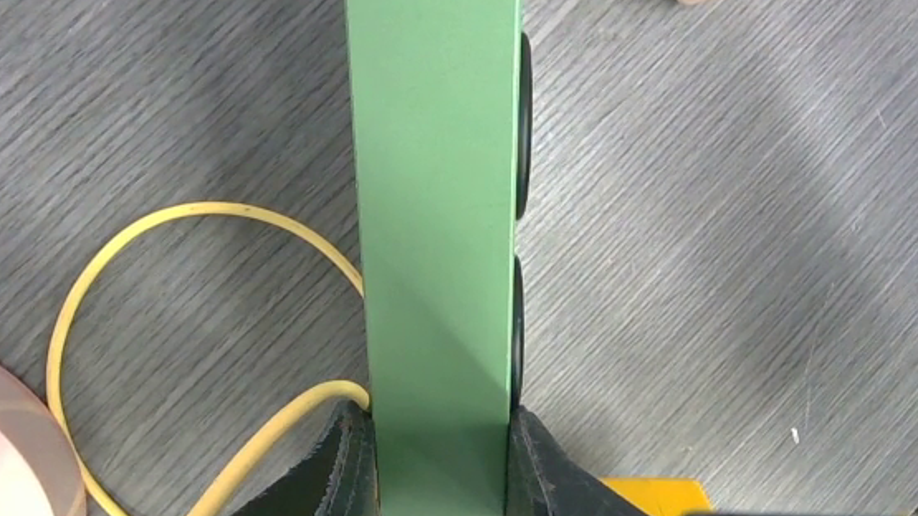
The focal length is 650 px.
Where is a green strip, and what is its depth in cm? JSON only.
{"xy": [434, 187], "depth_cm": 11.2}
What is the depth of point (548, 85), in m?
0.19
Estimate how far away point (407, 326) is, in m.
0.12
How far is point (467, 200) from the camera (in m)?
0.11
